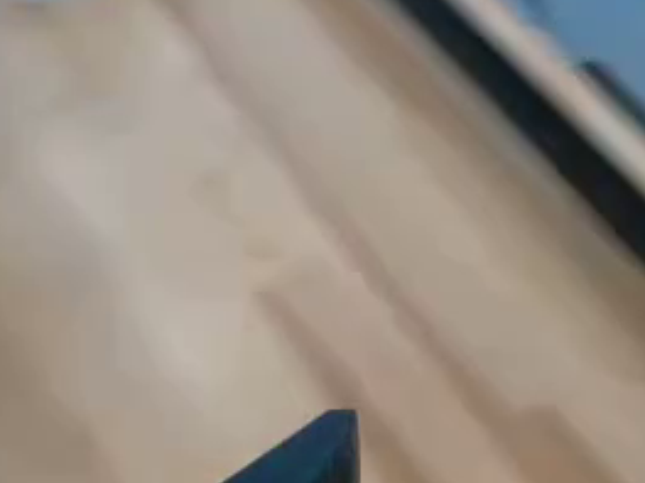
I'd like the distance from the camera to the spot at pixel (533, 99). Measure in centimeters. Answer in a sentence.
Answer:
Relative to the camera, the spot at pixel (533, 99) sits at a depth of 37.5 centimeters.
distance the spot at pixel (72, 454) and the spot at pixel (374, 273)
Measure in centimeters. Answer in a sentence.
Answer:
The segment joining the spot at pixel (72, 454) and the spot at pixel (374, 273) has a length of 15.3 centimeters.
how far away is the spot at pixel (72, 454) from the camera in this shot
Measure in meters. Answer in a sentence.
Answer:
From the viewpoint of this photo, the spot at pixel (72, 454) is 0.360 meters away.
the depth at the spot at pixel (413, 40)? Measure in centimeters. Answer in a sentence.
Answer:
The distance between the lens and the spot at pixel (413, 40) is 41.7 centimeters.
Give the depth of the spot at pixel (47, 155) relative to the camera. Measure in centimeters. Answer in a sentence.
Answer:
Along the camera's viewing axis, the spot at pixel (47, 155) is 44.1 centimeters out.
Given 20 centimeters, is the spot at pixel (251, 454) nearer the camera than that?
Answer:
no
